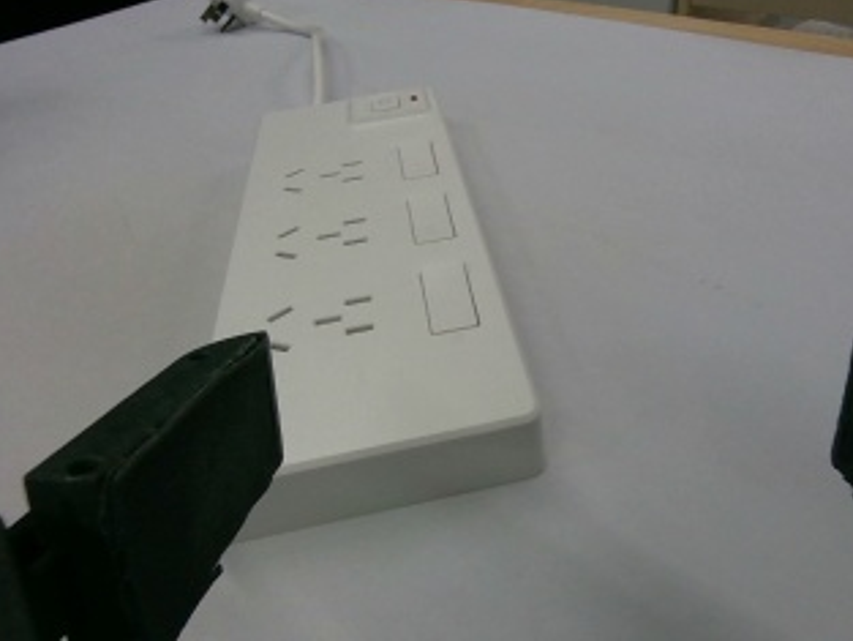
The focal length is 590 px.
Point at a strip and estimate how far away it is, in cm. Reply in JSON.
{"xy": [374, 260], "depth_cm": 18.9}
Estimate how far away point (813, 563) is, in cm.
13.3
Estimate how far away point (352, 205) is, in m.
0.21
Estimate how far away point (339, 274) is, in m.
0.18
